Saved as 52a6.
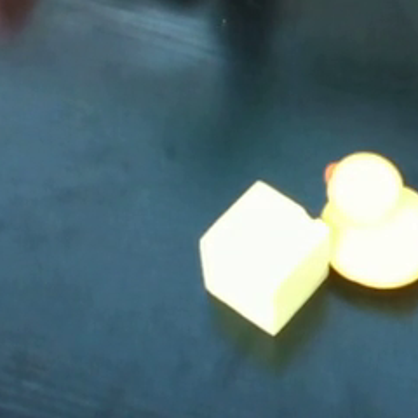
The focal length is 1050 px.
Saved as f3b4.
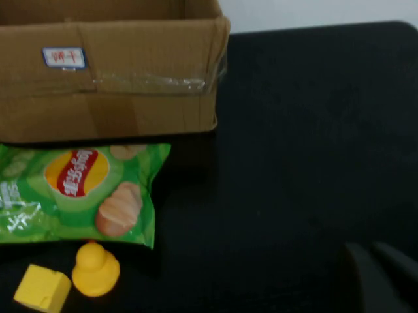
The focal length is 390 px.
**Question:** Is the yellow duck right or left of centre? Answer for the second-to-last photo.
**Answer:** right

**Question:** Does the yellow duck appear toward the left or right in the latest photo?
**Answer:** left

